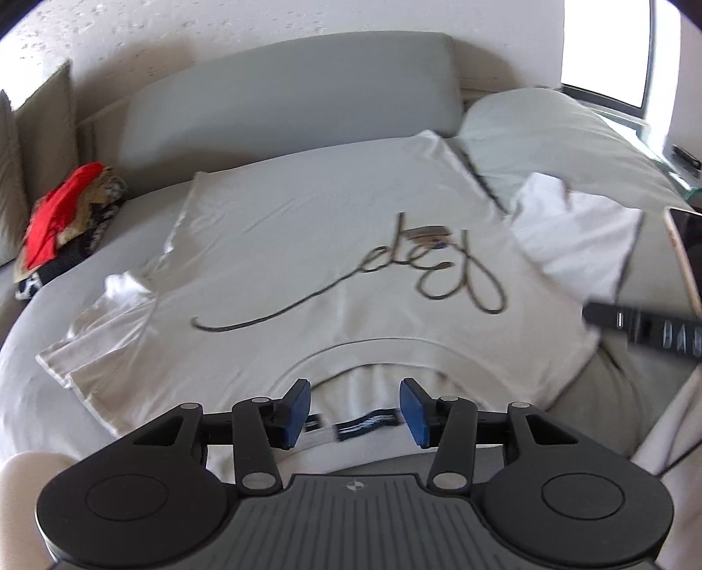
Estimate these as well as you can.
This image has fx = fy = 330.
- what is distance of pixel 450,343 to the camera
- Approximately 21.4cm
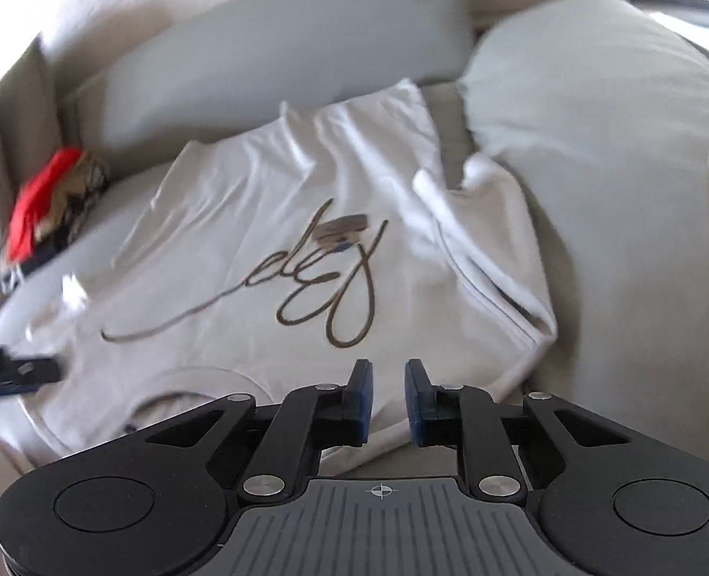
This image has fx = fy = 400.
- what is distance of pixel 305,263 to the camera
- Approximately 31.4cm
